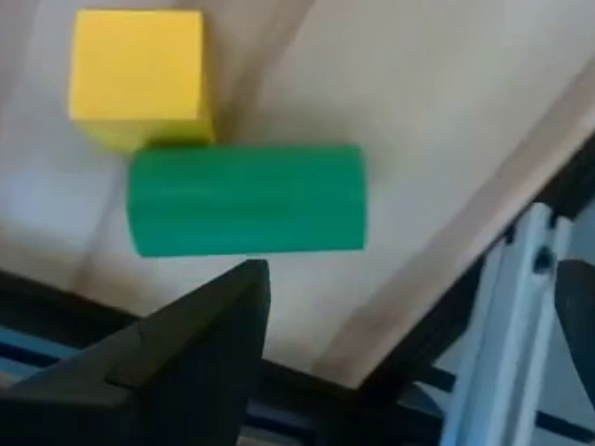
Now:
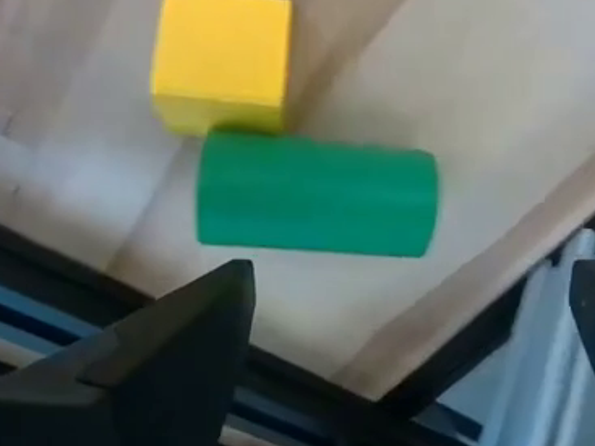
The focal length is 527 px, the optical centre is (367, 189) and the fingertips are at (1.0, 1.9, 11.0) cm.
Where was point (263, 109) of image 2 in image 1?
[184, 123]
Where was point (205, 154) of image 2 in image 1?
[133, 173]
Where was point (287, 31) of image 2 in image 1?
[200, 44]
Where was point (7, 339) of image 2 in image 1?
out of view
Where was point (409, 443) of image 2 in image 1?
[391, 426]
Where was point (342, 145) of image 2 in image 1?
[270, 148]
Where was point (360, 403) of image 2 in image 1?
[341, 392]
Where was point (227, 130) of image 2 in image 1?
[156, 145]
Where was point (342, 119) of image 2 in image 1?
[275, 119]
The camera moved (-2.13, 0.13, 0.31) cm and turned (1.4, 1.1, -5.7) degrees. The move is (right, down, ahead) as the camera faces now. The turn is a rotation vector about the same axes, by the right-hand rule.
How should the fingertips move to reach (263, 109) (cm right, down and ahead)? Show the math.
Match in image 1: (184, 123)
Lens distortion: small
Without the rotation = (184, 123) rotated by (-1.4, -1.1, 5.7) degrees = (180, 117)
Parallax in x = 180 - 263 = -83 px
Pixels from centre = 180 - 367 = -187 px
Depth = (focal length * move right - pixels from centre * move ahead) / parallax = (527 * (-2.13) - (-187) * 0.31) / (-83) = (-1122.51 - (-57.97)) / (-83) = -1064.54 / (-83) = 12.8 cm
Right of the camera = (x - centre x) * depth / focal length = (263 - 367) * 12.8 / 527 = -2.5 cm
Down from the camera = (y - centre y) * depth / focal length = (109 - 189) * 12.8 / 527 = -1.9 cm
Offset = (right, down, depth) - fingertips = (-2.5, -1.9, 12.8) - (1.0, 1.9, 11.0) = (-3.5, -3.8, 1.8) cm
Between the fingers? no
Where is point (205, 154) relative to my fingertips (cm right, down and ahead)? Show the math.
Match in image 1: (133, 173)
Lens distortion: small
Without the rotation = (133, 173) rotated by (-1.4, -1.1, 5.7) degrees = (123, 162)
Parallax in x = 123 - 205 = -82 px
Pixels from centre = 123 - 367 = -244 px
Depth = (focal length * move right - pixels from centre * move ahead) / parallax = (527 * (-2.13) - (-244) * 0.31) / (-82) = (-1122.51 - (-75.64)) / (-82) = -1046.87 / (-82) = 12.8 cm
Right of the camera = (x - centre x) * depth / focal length = (205 - 367) * 12.8 / 527 = -3.9 cm
Down from the camera = (y - centre y) * depth / focal length = (154 - 189) * 12.8 / 527 = -0.9 cm
Offset = (right, down, depth) - fingertips = (-3.9, -0.9, 12.8) - (1.0, 1.9, 11.0) = (-4.9, -2.8, 1.8) cm
Between the fingers? no
